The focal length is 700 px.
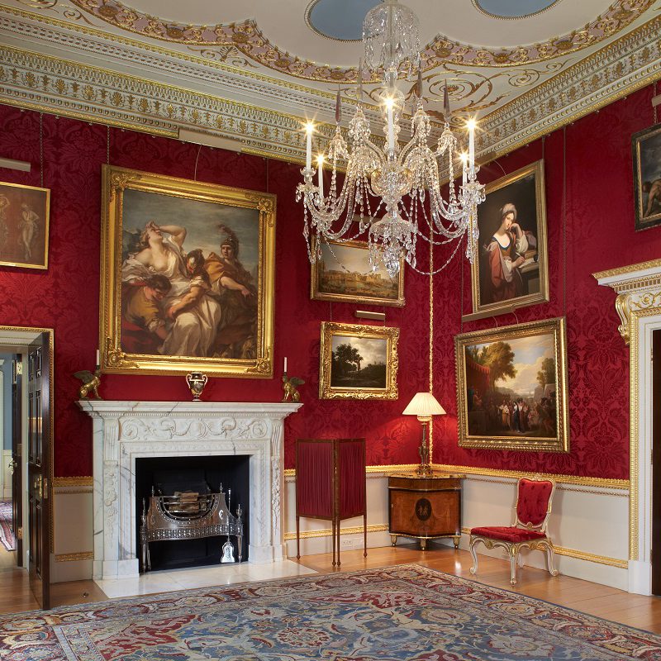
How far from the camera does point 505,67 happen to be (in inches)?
296

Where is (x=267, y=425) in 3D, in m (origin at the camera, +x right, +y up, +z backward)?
(-0.75, -1.12, -8.33)

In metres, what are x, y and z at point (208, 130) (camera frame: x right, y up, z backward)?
(-1.46, 2.39, -8.41)

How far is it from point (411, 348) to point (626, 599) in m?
4.26

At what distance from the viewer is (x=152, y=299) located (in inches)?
313

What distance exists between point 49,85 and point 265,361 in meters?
3.87

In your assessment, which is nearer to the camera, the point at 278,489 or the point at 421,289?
the point at 278,489

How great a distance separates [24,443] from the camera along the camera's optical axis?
26.1 ft

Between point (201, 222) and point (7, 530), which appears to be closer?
point (201, 222)

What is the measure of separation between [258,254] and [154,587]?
3967mm

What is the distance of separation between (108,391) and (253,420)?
168 centimetres

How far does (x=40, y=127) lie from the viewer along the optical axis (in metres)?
7.54

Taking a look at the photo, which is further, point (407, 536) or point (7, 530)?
point (7, 530)

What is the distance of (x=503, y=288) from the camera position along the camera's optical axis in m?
8.59

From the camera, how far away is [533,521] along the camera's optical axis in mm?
7570

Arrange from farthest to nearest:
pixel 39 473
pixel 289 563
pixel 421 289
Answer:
pixel 421 289 → pixel 289 563 → pixel 39 473

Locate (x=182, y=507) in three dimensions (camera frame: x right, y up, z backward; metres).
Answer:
(-1.70, -2.03, -8.03)

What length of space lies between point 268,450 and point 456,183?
4.54 metres

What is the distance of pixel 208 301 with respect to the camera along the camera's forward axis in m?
8.28

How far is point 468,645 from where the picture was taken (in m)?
5.08

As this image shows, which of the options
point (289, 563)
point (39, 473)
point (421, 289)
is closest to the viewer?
point (39, 473)

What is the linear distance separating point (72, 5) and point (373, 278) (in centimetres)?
475

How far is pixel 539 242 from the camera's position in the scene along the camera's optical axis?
805 centimetres
